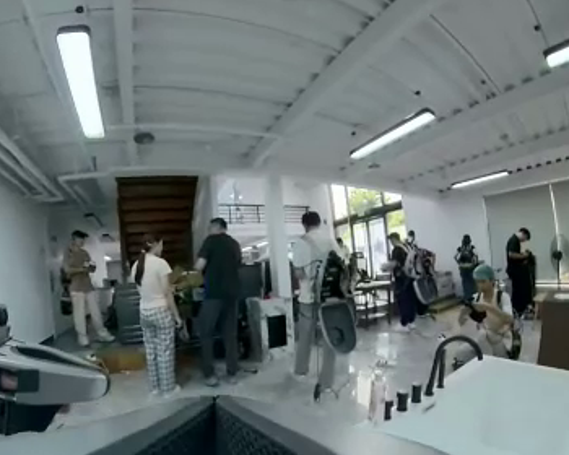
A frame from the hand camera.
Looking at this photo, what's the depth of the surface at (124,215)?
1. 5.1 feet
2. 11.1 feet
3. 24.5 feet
2.
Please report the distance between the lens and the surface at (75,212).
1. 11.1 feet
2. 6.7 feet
1.
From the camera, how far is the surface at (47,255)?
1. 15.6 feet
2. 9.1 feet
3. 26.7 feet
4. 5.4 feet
2.
